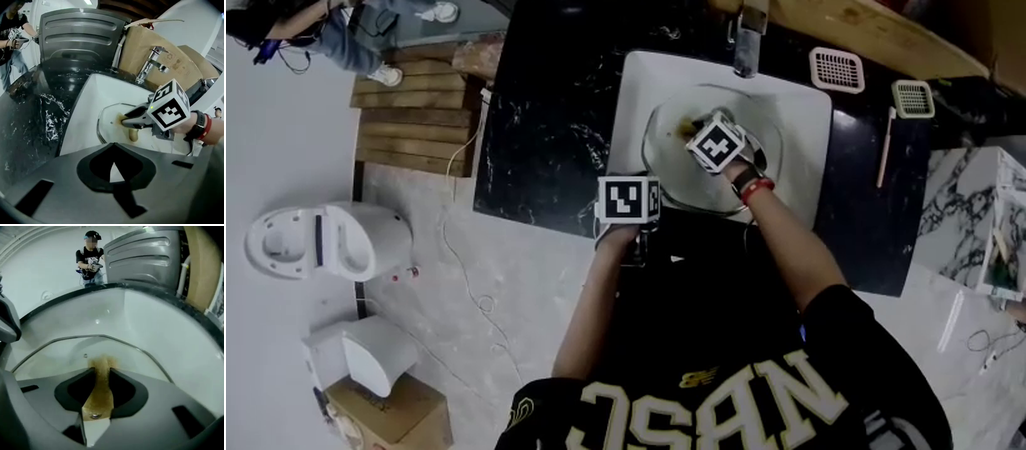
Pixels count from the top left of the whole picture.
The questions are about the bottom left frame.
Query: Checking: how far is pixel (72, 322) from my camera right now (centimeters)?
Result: 14.7 cm.
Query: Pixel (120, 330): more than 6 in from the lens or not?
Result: Yes.
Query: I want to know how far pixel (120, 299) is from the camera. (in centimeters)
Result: 17.7 cm.
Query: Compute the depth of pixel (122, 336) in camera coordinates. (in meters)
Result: 0.186 m.
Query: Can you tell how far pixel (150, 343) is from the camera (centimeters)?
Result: 14.5 cm.
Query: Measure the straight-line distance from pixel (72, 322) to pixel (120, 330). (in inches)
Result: 5.1 in.
